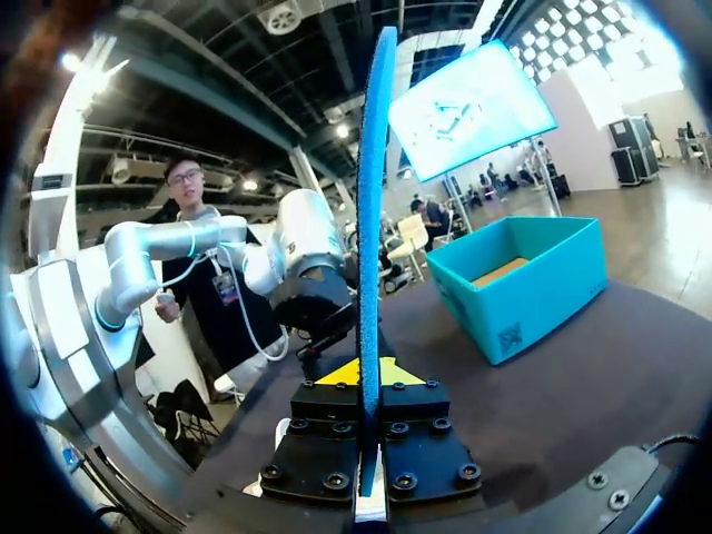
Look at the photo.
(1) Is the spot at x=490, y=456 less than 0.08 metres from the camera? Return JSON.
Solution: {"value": false}
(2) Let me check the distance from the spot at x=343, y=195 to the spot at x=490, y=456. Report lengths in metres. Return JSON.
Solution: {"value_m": 7.050}
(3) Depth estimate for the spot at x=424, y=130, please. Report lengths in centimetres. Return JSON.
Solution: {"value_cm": 131.9}
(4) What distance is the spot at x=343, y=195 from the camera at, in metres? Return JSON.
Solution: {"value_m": 6.681}
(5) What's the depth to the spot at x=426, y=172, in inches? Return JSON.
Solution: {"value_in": 57.9}
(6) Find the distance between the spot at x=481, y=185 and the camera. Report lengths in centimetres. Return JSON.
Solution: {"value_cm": 548.0}
